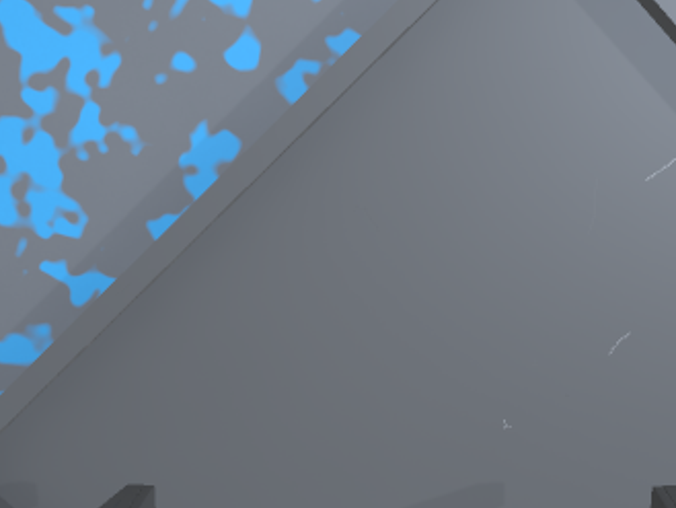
what is distance of the tray near [490, 311] to the camera
Measure in mm. -> 156 mm
From where this photo was taken, how far away is pixel [354, 496]? Measure in mm. -> 165 mm
I want to know how far pixel [504, 126] is from the tray near [490, 311]. Measure in mm. -> 38 mm
depth of pixel [346, 241]
Measure in mm. -> 155 mm
Find out if pixel [545, 332] is farther than 300 mm from the camera
Yes or no? -> no
